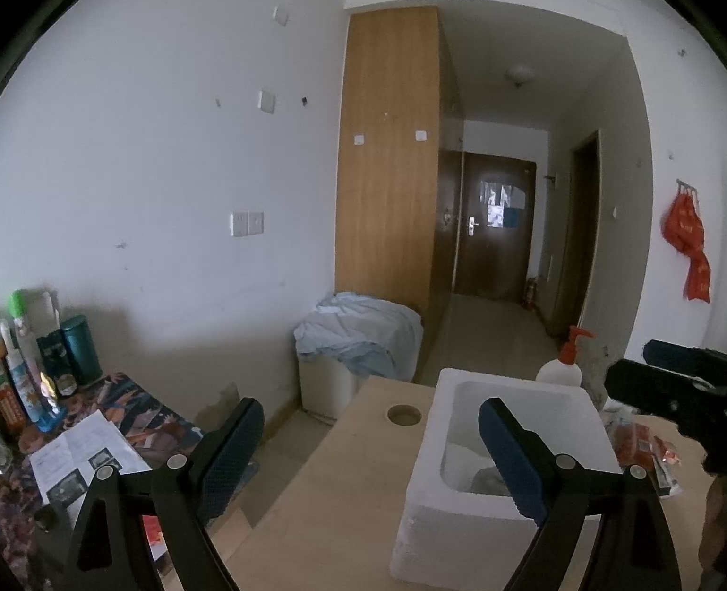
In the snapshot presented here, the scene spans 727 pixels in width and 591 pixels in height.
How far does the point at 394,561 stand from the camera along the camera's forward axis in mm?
174

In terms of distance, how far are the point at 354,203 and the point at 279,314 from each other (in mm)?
787

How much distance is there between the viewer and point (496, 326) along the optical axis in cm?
286.0

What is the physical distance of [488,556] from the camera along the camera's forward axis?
5.18 inches

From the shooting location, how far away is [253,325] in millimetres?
1157

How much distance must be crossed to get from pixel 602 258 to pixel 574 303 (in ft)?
2.311

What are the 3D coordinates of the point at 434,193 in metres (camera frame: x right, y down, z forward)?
(0.380, -0.561, 1.484)

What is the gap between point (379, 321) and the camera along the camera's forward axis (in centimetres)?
147.5

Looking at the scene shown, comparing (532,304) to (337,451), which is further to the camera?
(532,304)

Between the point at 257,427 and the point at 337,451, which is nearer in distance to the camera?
the point at 257,427

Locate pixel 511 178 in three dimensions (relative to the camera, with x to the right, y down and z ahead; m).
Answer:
(1.954, -1.599, 3.320)

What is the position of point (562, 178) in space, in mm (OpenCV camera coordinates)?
(2225, -1377, 2543)

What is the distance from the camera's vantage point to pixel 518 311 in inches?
133.19

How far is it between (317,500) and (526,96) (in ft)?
11.501

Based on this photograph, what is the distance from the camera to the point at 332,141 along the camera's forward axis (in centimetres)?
151.8

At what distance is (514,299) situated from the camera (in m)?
3.696

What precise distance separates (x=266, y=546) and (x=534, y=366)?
7.828 ft

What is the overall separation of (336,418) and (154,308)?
1.082 metres

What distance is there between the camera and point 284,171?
119.1 centimetres

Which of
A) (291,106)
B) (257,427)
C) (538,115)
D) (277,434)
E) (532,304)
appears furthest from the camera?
(532,304)

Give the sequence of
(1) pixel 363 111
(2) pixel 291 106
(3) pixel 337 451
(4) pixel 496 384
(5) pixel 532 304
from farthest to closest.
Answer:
(5) pixel 532 304, (1) pixel 363 111, (2) pixel 291 106, (3) pixel 337 451, (4) pixel 496 384

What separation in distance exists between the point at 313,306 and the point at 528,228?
321.7 cm

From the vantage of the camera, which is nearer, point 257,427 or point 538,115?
point 257,427
